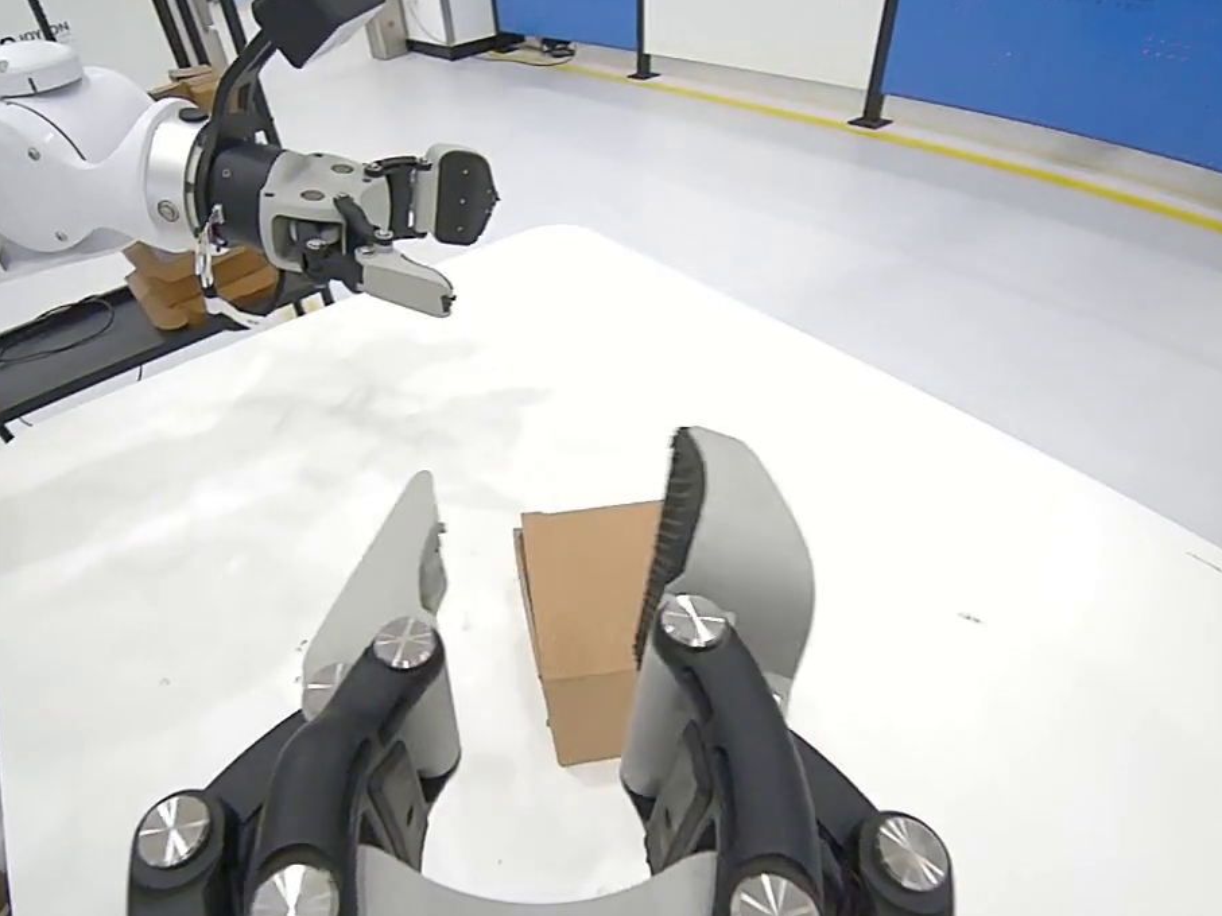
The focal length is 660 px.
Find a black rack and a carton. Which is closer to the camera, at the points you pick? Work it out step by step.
Black rack: at (82, 353), depth: about 124.4 cm
Carton: at (581, 631), depth: about 25.7 cm
Compare the depths: 25.7 < 124.4
Closer to the camera: carton
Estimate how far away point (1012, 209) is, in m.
2.05
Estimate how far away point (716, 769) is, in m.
0.07
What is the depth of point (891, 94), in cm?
257.9
